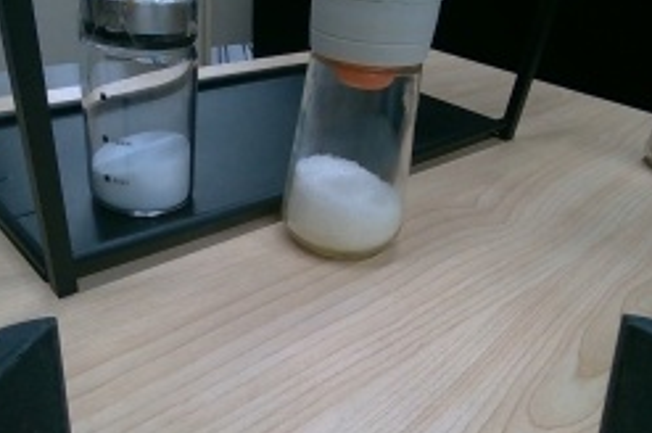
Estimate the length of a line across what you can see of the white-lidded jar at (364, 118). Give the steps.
Actual span ≈ 5.5 cm
Edges: (302, 110), (414, 126)
Apparent span = √((414 − 302)² + (126 − 110)²) = 113 px
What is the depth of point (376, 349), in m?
0.249
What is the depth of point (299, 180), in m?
0.296
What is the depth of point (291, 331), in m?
0.255
